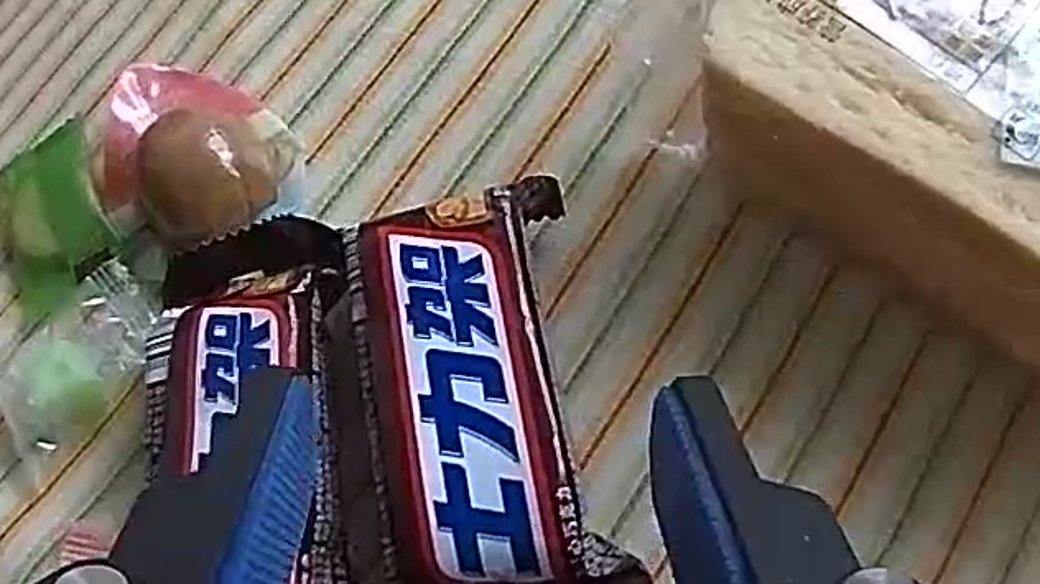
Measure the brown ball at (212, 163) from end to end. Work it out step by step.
Actual size ≈ 2.3 cm
Endpoints: (212, 114), (212, 237)
Size in the image = 237 − 114 = 123 px
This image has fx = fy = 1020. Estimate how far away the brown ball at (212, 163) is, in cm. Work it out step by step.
Depth = focal length × actual size / size in the image = 1020 × 2.3 / 123 = 19.1 cm
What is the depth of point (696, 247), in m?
0.166
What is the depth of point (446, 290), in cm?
14.9
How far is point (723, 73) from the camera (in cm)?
15.0
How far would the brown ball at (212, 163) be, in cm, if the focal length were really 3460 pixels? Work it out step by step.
Depth = focal length × actual size / size in the image = 3460 × 2.3 / 123 = 64.7 cm
